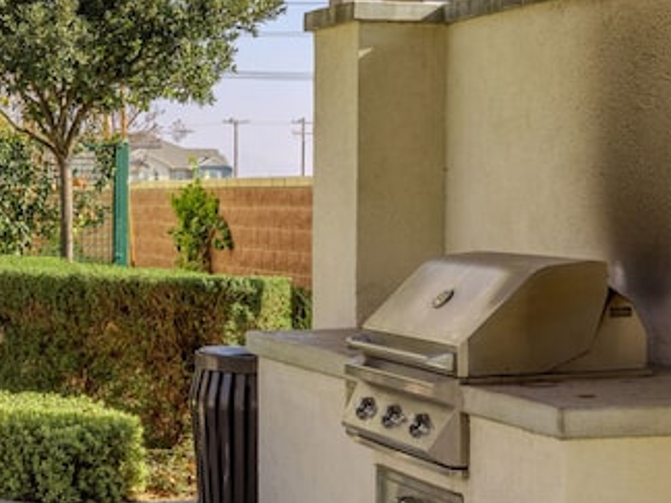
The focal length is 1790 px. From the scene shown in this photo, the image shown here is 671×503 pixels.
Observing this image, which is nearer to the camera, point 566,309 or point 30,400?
point 566,309

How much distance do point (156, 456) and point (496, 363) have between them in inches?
212

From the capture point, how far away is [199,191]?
59.1 feet

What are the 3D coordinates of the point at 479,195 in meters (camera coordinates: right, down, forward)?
(0.65, -0.25, 8.12)

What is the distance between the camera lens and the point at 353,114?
27.4 feet

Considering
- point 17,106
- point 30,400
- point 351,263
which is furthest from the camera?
point 17,106

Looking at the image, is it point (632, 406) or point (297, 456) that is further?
point (297, 456)

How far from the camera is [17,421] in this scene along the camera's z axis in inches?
368

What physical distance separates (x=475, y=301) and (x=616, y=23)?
54.5 inches

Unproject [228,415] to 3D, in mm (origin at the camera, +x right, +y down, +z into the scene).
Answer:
(-522, 801, 8759)

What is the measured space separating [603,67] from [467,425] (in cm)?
165

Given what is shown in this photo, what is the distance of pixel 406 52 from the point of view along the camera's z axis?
27.6 ft

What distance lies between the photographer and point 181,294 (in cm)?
1114

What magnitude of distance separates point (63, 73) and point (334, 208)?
862 cm

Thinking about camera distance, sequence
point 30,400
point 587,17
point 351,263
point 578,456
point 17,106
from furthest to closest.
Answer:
1. point 17,106
2. point 30,400
3. point 351,263
4. point 587,17
5. point 578,456

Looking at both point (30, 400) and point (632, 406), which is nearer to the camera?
point (632, 406)

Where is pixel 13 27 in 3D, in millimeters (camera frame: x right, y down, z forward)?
(-3032, -2108, 16814)

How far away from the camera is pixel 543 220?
749 cm

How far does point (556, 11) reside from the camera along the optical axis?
740cm

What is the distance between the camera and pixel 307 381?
7913 millimetres

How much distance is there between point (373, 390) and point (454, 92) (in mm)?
2037

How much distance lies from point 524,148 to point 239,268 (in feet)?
30.4

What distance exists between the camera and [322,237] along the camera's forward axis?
348 inches
